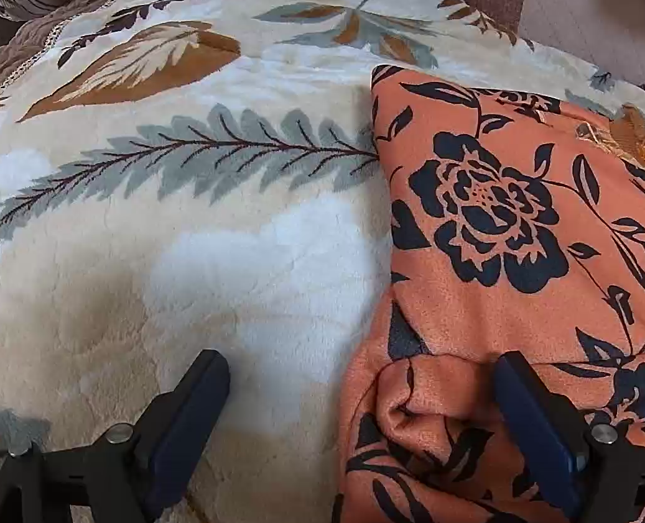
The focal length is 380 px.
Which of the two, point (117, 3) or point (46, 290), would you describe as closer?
point (46, 290)

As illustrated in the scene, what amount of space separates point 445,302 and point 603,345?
6.3cm

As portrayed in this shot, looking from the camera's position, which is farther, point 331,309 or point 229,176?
point 229,176

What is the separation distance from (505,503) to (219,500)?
0.08 meters

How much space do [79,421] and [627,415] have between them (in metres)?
0.18

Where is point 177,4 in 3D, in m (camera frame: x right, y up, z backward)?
(-0.148, 0.246, -0.290)

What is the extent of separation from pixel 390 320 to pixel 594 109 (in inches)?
12.06

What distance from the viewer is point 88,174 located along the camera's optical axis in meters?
0.16

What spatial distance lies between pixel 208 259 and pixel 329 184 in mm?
64

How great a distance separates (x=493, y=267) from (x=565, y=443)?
6.7cm

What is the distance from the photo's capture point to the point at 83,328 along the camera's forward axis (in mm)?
116

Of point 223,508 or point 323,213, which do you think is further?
point 323,213

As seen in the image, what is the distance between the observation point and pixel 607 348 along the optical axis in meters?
0.10

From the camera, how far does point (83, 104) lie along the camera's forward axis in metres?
0.20

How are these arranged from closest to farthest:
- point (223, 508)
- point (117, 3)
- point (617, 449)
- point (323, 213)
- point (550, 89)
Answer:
point (617, 449), point (223, 508), point (323, 213), point (550, 89), point (117, 3)

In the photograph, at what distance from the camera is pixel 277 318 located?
128 millimetres

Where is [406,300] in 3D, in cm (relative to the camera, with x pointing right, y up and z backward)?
(2.5, -1.2, -11.2)

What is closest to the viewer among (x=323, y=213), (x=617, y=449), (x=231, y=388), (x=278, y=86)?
(x=617, y=449)

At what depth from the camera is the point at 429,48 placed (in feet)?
0.88

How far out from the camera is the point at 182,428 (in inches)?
3.17

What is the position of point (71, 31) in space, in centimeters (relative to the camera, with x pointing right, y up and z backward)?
(-26.1, 22.7, -27.0)

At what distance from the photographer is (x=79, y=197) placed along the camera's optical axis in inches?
6.02

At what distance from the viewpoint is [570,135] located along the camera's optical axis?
188 millimetres
